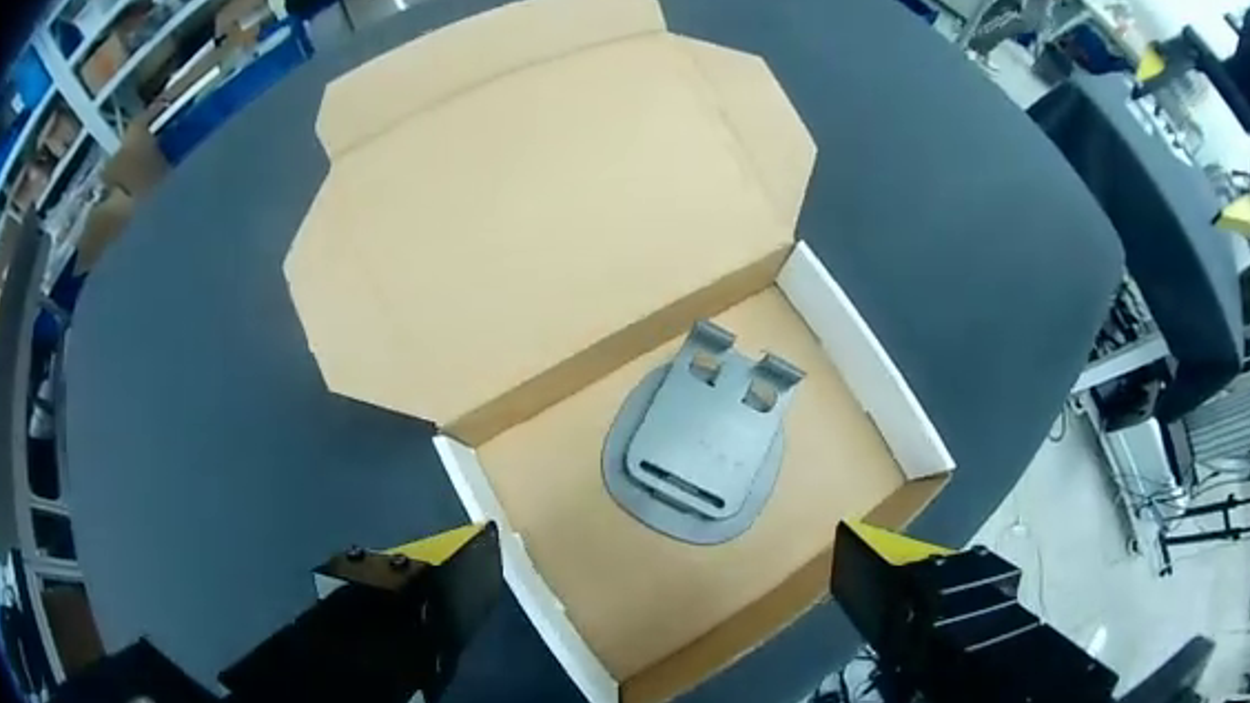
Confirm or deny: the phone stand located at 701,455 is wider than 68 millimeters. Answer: yes
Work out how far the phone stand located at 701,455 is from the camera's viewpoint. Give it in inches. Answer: It's about 8.7 inches away.
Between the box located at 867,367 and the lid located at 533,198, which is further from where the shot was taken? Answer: the box
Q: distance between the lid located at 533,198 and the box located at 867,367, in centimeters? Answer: Best guess: 18.8 centimeters.
